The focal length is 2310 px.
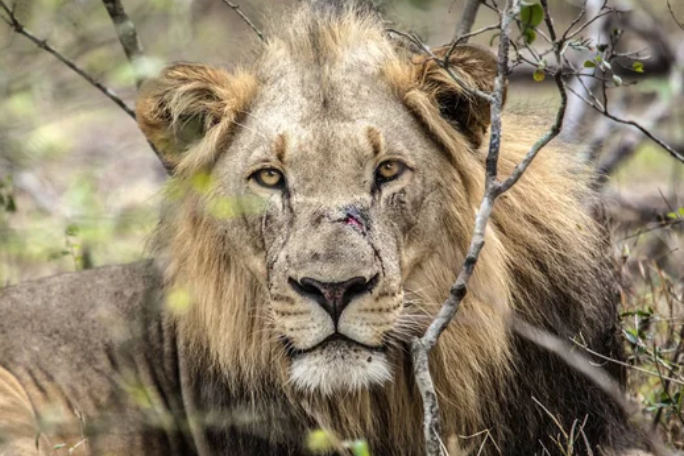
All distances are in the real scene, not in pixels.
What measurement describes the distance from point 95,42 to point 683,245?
5932mm

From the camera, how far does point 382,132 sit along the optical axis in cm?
834

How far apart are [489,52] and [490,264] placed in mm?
843

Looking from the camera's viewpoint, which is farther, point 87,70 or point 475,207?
point 87,70

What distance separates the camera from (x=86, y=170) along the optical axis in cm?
1745

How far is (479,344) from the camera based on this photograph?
28.4ft

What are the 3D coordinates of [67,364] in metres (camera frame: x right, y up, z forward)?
(-1.26, -0.63, 10.61)

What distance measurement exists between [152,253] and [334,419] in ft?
4.96

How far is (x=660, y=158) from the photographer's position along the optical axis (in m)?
21.4

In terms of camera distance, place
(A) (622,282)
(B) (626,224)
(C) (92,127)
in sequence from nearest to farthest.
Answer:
1. (A) (622,282)
2. (B) (626,224)
3. (C) (92,127)

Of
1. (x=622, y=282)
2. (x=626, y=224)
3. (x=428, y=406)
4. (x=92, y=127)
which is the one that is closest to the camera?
(x=428, y=406)

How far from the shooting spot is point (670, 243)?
13555mm

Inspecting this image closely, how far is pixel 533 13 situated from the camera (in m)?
7.98

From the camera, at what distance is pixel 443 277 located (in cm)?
850

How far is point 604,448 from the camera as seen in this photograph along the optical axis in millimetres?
9021

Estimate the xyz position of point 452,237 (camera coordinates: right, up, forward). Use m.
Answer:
(0.41, -0.04, 8.59)

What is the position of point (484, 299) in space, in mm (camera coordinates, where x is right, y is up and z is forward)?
(529, -267, 8578)

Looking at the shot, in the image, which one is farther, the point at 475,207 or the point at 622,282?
the point at 622,282

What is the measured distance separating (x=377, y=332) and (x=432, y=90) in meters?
1.31

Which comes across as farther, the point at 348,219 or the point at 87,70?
the point at 87,70

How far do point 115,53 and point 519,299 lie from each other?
845 cm

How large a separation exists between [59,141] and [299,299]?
23.8ft

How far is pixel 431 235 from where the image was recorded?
8.45 m
